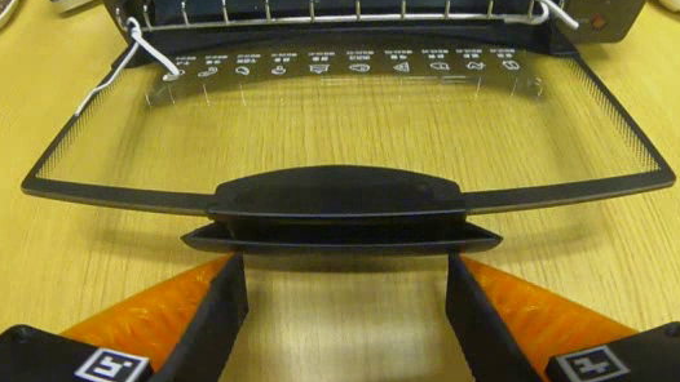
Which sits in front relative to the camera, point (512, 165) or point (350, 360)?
point (350, 360)
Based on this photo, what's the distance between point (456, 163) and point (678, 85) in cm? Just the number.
18.9
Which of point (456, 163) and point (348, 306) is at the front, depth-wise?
point (348, 306)
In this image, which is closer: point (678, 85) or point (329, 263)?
point (329, 263)
